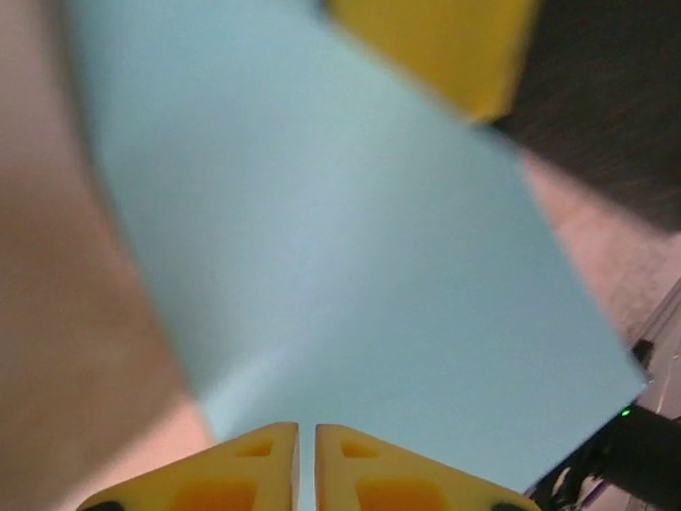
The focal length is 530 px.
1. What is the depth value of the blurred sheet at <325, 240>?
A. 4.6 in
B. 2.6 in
A
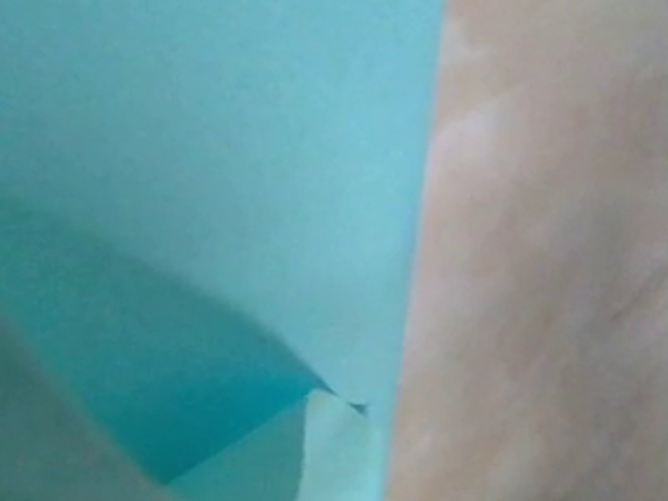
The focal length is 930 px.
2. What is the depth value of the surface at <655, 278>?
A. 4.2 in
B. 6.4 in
B
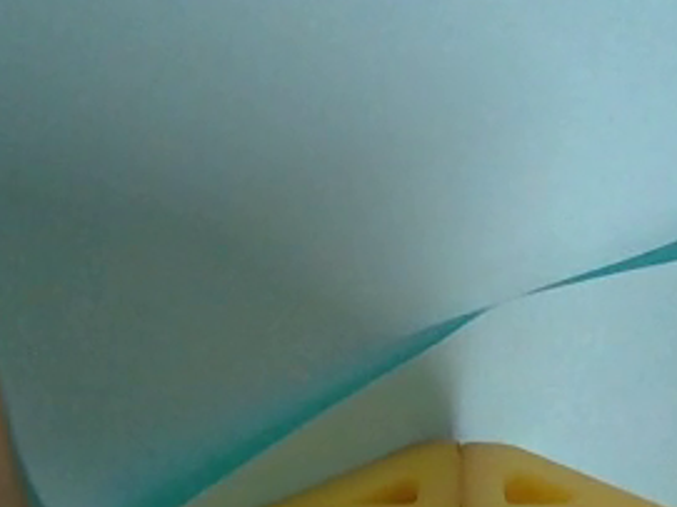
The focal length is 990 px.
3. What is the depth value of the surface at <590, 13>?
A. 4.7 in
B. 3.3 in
B
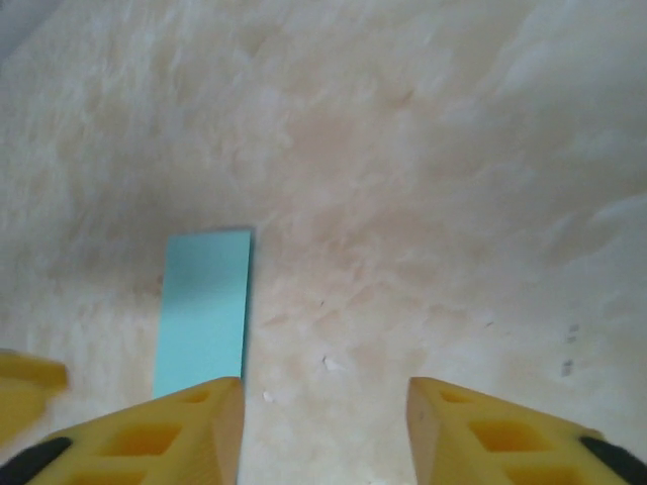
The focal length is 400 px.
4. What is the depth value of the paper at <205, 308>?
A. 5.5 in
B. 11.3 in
B
